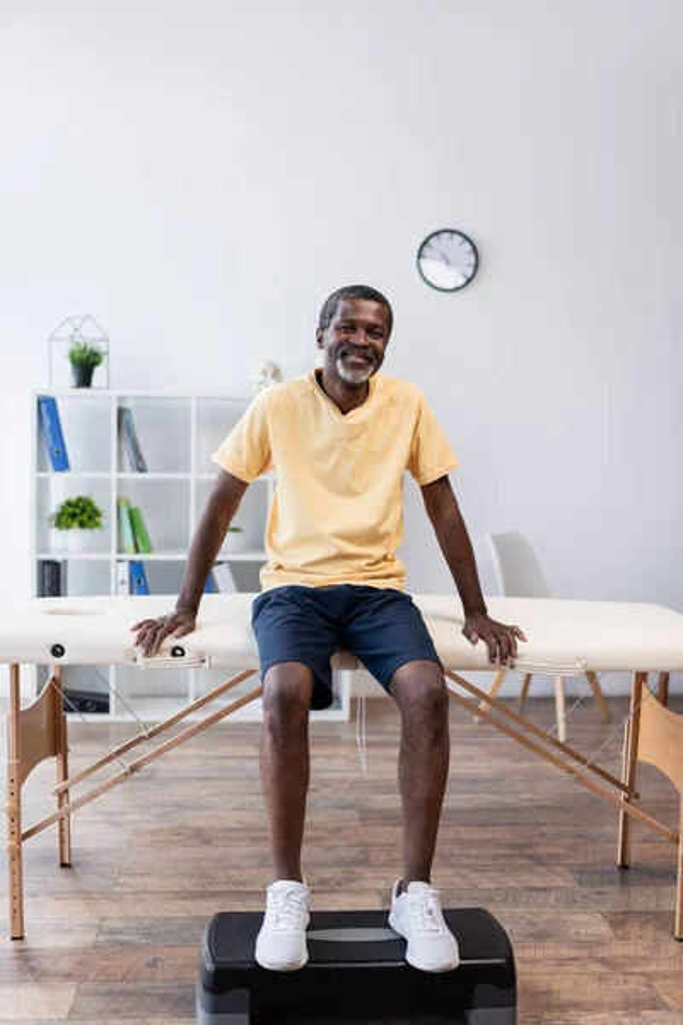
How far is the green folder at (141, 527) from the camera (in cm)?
357.2
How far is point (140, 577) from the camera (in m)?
3.535
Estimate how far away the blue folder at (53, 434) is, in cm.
348.8
